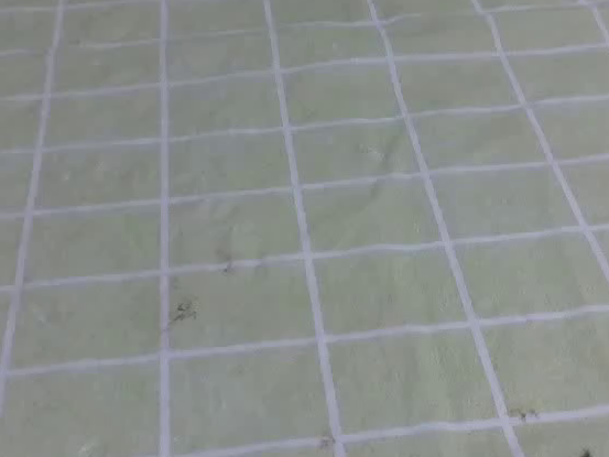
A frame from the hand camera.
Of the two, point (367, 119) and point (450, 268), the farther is point (367, 119).
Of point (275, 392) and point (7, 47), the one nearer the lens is point (275, 392).
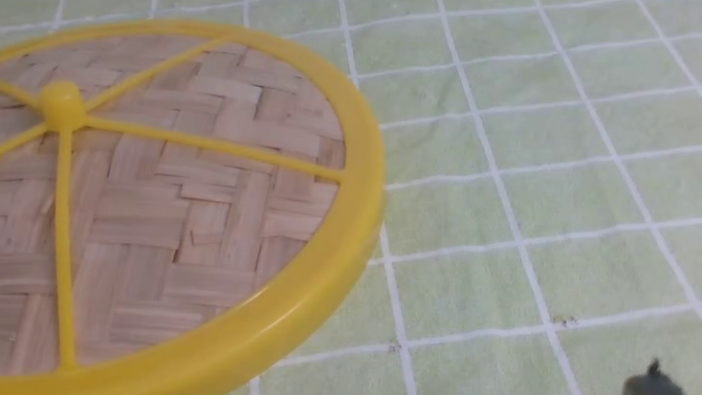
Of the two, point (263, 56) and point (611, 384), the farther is point (263, 56).
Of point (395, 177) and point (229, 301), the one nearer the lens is point (229, 301).
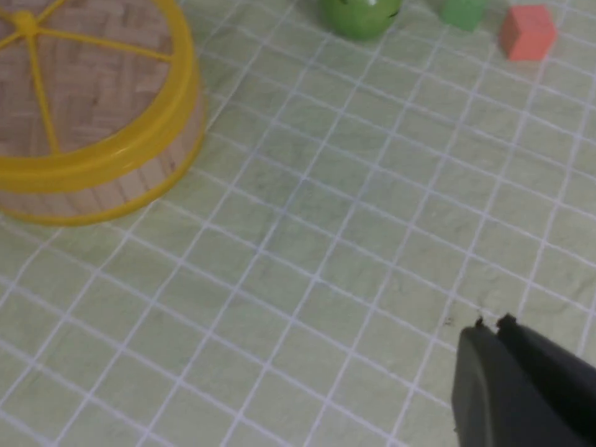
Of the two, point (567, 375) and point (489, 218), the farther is point (489, 218).
